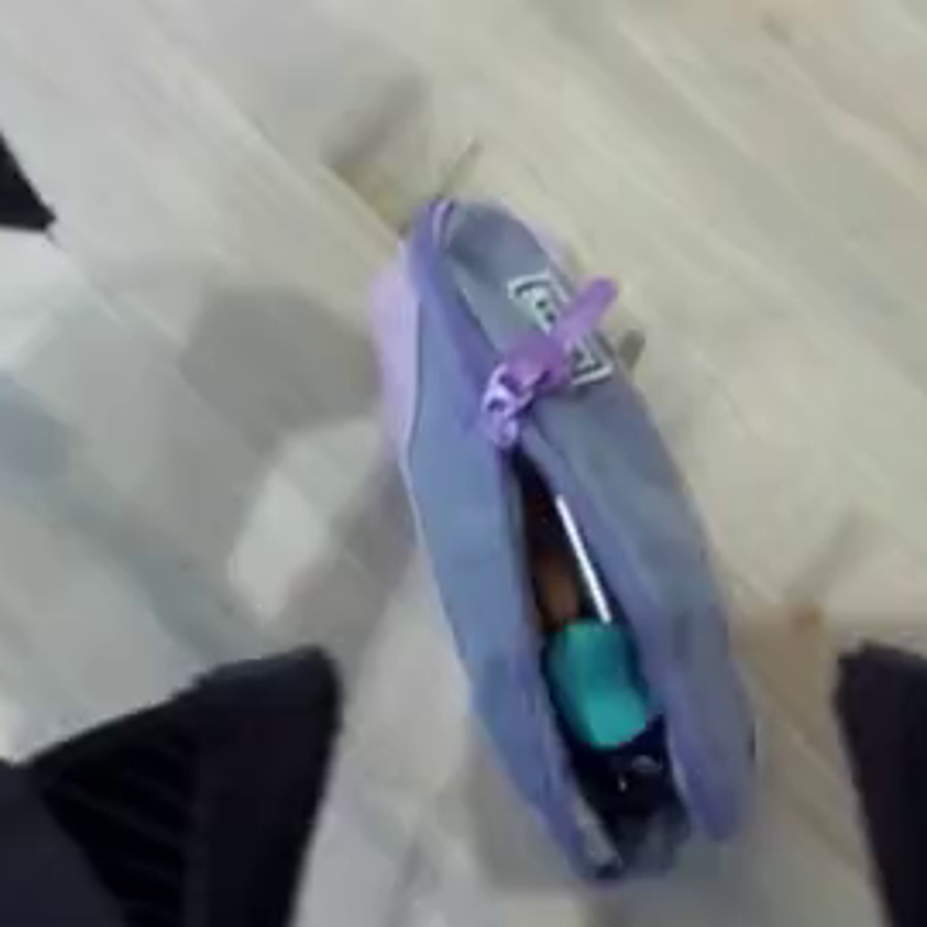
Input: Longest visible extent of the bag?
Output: Roughly 22.3 cm.
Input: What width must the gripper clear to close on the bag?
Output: About 7.9 cm.
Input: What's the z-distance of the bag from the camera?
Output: Depth: 35.2 cm.
